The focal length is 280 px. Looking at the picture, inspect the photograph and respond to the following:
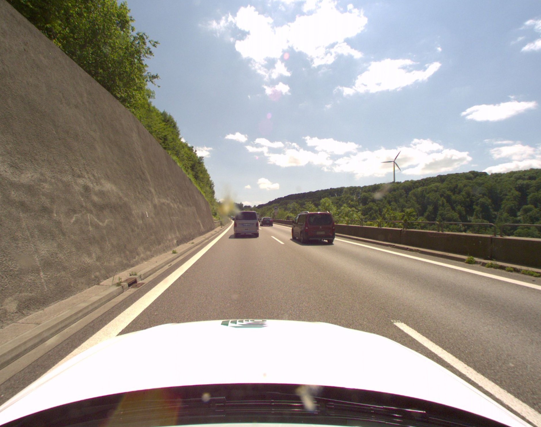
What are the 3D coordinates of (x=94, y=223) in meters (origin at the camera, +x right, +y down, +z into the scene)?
(-4.11, 0.23, 6.05)

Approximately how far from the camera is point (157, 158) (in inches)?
534

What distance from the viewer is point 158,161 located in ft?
44.0

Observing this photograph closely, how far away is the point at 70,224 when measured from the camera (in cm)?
514

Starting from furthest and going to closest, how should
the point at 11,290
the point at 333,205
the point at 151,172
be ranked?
1. the point at 333,205
2. the point at 151,172
3. the point at 11,290

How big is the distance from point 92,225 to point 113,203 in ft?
4.95

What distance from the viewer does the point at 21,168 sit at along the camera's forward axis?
14.1 ft

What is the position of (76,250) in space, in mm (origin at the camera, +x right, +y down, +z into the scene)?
(-3835, 725, 5087)

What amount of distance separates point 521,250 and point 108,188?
38.1ft

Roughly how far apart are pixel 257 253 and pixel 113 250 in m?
5.97

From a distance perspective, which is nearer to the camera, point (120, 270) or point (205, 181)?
point (120, 270)

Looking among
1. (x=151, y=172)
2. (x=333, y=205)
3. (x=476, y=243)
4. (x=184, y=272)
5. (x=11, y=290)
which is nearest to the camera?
(x=11, y=290)

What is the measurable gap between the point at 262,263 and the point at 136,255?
3873mm

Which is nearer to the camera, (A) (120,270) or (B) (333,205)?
(A) (120,270)

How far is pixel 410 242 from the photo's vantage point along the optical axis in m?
13.8

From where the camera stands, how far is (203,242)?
16.1m

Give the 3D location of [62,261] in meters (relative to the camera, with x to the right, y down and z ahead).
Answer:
(-3.75, 0.86, 4.61)

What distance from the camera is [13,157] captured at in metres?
4.18

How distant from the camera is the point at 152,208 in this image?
34.9 feet

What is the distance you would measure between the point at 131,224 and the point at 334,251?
8.21 m

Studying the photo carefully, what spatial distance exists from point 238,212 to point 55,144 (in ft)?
47.7

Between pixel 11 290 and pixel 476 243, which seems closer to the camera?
pixel 11 290

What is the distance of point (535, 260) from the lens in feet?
27.0
